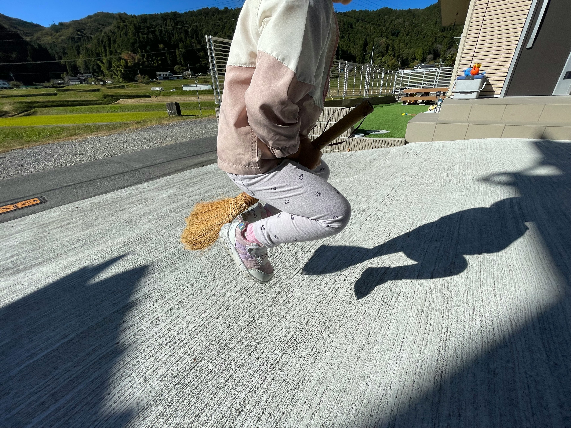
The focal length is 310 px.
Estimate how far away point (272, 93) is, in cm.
49.7
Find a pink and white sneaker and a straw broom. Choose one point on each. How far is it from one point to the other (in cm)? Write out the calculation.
Pink and white sneaker: pixel (246, 253), depth ≈ 68.6 cm
Straw broom: pixel (235, 206), depth ≈ 74.0 cm
Gap in the image plane ≈ 11.0 cm
Depth gap = 74.0 - 68.6 = 5.4 cm
Total distance = √(gap in the image plane² + depth gap²) = √(11.0² + 5.4²) = 12.3 cm
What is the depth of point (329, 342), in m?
0.60
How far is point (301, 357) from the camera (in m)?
0.59
